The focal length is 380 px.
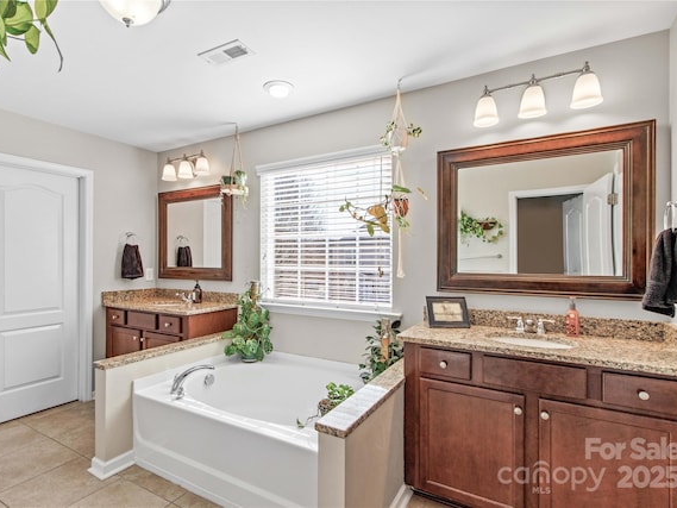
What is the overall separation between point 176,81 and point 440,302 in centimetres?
225

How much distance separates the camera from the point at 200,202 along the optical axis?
148 inches

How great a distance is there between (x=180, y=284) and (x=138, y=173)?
4.07ft

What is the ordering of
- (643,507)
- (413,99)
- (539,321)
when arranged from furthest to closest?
(413,99) → (539,321) → (643,507)

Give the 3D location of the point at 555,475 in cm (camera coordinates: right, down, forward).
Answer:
(100, 102, 180)

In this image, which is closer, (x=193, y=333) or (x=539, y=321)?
(x=539, y=321)

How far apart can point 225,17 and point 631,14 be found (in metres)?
2.00

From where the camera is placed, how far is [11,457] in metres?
2.46

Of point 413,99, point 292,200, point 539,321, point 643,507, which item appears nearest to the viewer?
point 643,507

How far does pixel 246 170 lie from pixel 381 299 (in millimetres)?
1696

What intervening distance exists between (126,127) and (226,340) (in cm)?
207

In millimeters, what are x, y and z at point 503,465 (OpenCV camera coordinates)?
(808, 1038, 1904)

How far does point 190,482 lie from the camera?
2.16 m

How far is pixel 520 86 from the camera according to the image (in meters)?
2.36

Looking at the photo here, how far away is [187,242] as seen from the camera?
3855 mm

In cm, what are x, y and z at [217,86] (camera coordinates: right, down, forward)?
(-83, -114, 259)

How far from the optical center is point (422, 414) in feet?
6.87

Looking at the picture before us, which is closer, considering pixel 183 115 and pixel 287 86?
pixel 287 86

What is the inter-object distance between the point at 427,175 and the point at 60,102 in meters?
2.76

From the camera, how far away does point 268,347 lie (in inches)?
125

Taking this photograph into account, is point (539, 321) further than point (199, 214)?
No

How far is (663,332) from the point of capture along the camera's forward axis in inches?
79.9

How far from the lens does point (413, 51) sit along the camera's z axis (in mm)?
2207
